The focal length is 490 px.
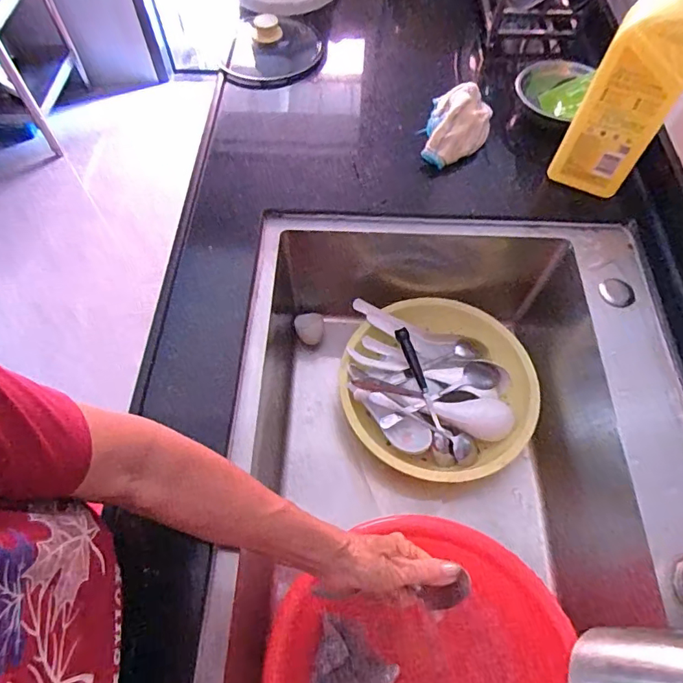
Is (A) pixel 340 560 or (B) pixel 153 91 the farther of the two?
(B) pixel 153 91

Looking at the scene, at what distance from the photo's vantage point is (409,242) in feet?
2.490

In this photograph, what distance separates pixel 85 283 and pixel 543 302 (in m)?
1.354

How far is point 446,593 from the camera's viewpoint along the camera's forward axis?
0.442 metres

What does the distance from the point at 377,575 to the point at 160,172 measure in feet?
5.609

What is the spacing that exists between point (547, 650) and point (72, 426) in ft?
1.612

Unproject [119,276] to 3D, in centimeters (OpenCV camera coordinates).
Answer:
(-71.4, -21.0, 151.3)

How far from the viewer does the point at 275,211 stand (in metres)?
0.614

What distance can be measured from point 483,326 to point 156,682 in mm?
574

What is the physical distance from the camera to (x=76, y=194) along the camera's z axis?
173.2 cm

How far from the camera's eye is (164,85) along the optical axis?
2.000 m

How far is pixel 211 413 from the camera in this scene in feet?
1.597

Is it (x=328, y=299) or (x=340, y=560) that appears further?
(x=328, y=299)

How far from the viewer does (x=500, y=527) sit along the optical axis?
63.5cm

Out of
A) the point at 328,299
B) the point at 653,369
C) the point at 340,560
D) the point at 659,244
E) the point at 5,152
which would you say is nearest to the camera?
the point at 340,560

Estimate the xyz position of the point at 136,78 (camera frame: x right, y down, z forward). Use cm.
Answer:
(-85.1, -108.8, 193.4)

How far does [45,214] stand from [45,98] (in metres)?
0.569

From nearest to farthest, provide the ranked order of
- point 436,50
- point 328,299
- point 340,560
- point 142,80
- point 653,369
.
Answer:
1. point 340,560
2. point 653,369
3. point 328,299
4. point 436,50
5. point 142,80

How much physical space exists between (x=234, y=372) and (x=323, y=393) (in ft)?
0.684

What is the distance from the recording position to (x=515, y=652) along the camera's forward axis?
20.32 inches

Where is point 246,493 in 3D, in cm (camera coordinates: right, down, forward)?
(-7.8, 12.2, 39.3)

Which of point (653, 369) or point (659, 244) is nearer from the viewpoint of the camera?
point (653, 369)

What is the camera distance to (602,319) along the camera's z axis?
1.813 ft
